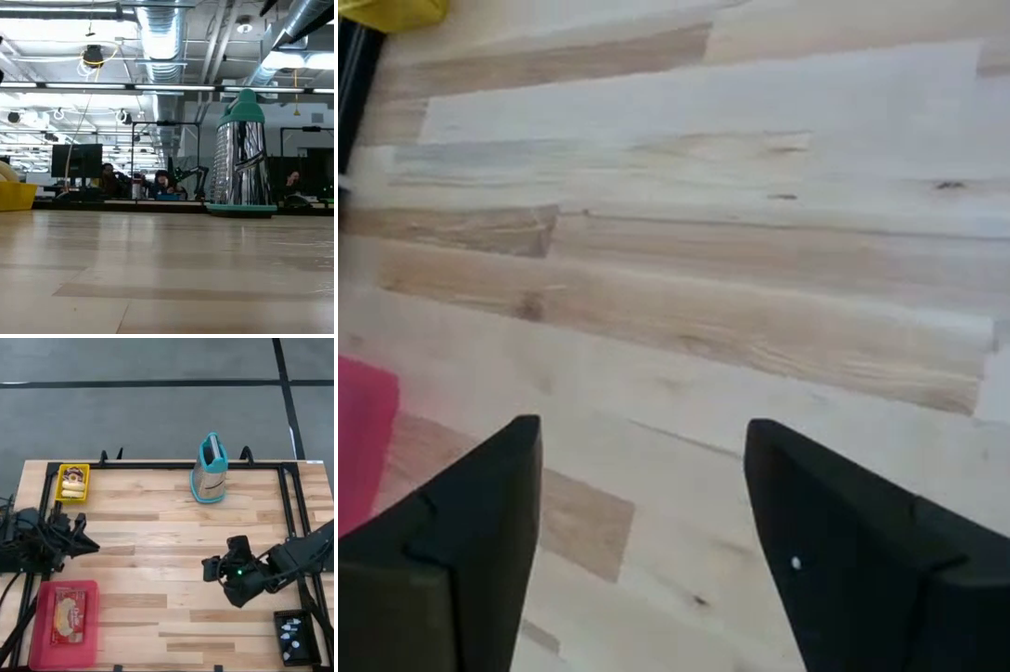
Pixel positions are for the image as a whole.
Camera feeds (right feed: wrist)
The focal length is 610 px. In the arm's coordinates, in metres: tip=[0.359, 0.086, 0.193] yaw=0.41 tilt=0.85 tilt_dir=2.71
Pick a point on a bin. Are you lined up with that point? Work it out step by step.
Bin: at (357, 403)
Spot straight below the gripper: (895, 469)
Error right in the picture ≈ -0.349 m
Error up in the picture ≈ 0.050 m
Picture right, in the arm's axes = (cos(yaw), sin(yaw)) = (cos(0.41), sin(0.41)) = (0.917, 0.399)
Picture up, in the arm's axes = (-sin(yaw), cos(yaw)) = (-0.399, 0.917)
Move = error right × picture right + error up × picture up = -0.349 × (0.917, 0.399) + 0.050 × (-0.399, 0.917) = (-0.340, -0.093) m
Goal = tip + move = (0.359, 0.086) + (-0.340, -0.093) = (0.019, -0.007) m
Distance to move = √((-0.340)² + (-0.093)²) = 0.352 m
Lined up (within 0.02 m)? 0.352 ≥ 0.02, so no
